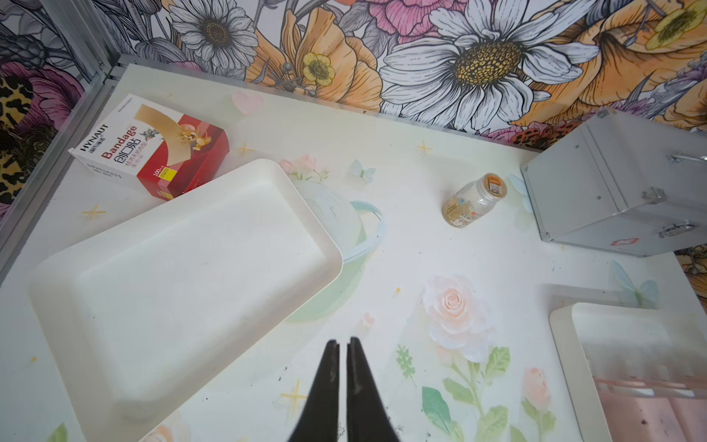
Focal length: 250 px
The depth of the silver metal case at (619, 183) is 35.9 centimeters.
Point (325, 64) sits 44.4 centimeters from the camera.
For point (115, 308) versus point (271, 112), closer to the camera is point (115, 308).
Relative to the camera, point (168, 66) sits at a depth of 45.0 centimeters.
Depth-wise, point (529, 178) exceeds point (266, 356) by 21.5 centimeters.
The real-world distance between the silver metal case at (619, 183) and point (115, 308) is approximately 67.0 centimeters.
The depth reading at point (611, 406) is 31.5 centimeters.
